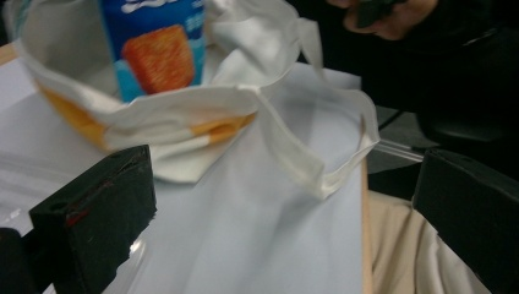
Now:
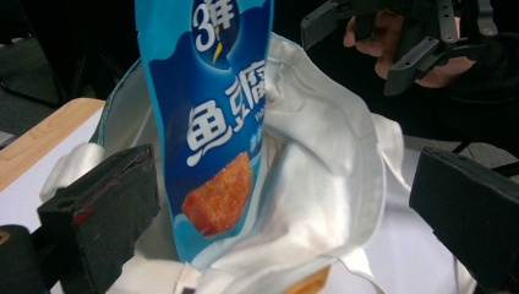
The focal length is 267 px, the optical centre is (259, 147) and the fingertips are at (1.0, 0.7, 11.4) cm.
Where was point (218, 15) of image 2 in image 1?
out of view
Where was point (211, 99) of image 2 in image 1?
out of view
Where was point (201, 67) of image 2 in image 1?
out of view
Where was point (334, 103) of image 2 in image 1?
[274, 18]
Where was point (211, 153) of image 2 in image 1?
[146, 10]
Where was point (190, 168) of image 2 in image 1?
[126, 14]
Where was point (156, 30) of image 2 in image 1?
out of view
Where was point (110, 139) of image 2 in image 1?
out of view
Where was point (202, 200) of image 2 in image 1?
[141, 54]
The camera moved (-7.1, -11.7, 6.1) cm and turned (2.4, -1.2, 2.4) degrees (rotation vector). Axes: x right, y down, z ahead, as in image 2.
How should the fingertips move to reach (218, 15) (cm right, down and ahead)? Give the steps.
Match in image 1: out of view, so can't triangulate
Depth ≈ 17.6 cm
Right of the camera = (x − centre x) × depth ÷ focal length = (218 − 259) × 17.6 ÷ 267 = -2.7 cm
Down from the camera = (y − centre y) × depth ÷ focal length = (15 − 147) × 17.6 ÷ 267 = -8.7 cm
From the fingertips = (right, down, depth) − fingertips = (-2.7, -8.7, 17.6) − (1.0, 0.7, 11.4) = (-3.7, -9.4, 6.2) cm
Between the fingers? no
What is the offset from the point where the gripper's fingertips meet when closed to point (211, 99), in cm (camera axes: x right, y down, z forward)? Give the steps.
Match in image 1: out of view, so can't triangulate
Depth ≈ 18.3 cm
Right of the camera = (x − centre x) × depth ÷ focal length = (211 − 259) × 18.3 ÷ 267 = -3.3 cm
Down from the camera = (y − centre y) × depth ÷ focal length = (99 − 147) × 18.3 ÷ 267 = -3.3 cm
From the fingertips = (right, down, depth) − fingertips = (-3.3, -3.3, 18.3) − (1.0, 0.7, 11.4) = (-4.3, -4.0, 6.9) cm
Between the fingers? no
